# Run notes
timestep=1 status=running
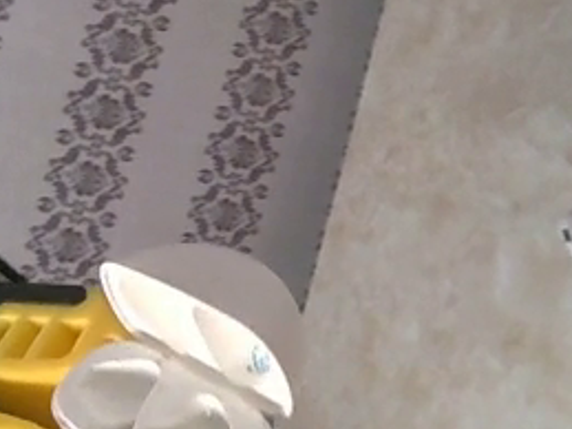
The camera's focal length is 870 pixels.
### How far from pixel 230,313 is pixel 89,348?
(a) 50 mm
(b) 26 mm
a

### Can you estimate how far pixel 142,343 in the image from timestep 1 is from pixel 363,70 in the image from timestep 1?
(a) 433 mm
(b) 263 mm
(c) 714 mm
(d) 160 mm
c

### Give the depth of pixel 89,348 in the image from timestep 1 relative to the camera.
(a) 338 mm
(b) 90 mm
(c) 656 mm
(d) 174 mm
d

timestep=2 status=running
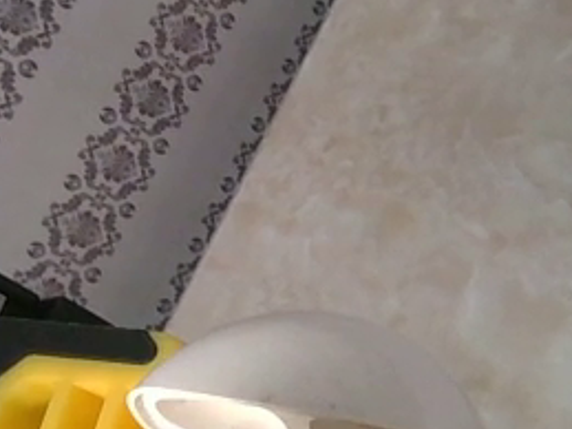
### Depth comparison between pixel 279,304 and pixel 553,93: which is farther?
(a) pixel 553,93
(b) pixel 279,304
b

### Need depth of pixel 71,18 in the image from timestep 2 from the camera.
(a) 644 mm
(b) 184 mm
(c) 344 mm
a

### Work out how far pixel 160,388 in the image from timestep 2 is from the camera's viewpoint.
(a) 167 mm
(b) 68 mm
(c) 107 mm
c

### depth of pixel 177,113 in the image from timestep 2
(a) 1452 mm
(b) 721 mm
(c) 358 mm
b

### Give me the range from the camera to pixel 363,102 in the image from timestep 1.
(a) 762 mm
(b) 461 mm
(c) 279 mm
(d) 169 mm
a

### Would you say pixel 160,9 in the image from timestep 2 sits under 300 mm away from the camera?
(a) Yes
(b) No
b

